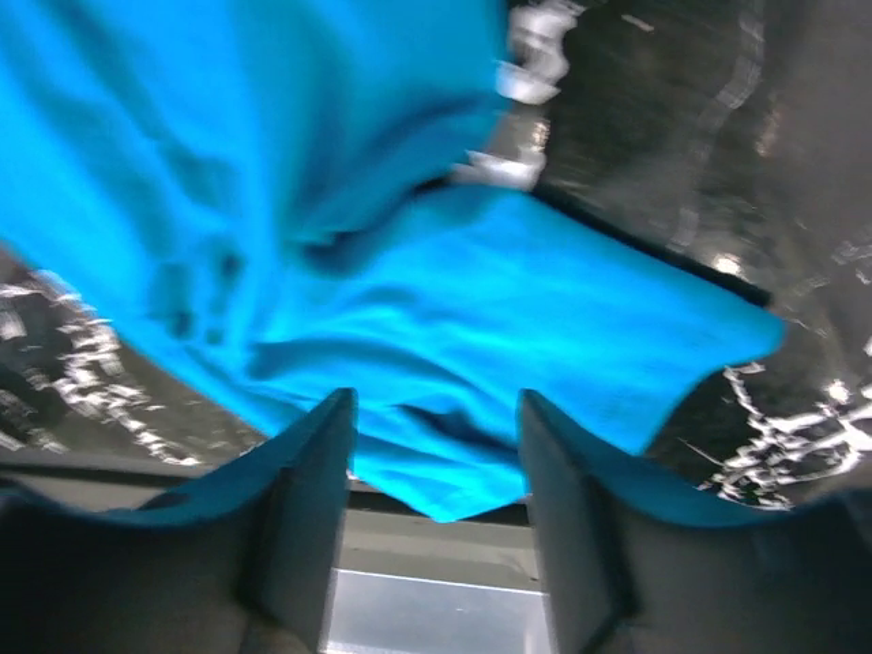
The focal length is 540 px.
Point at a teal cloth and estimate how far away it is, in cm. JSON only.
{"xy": [215, 160], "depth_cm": 14.8}
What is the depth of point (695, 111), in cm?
12.7
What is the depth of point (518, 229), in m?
0.156
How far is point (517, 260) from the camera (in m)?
0.164
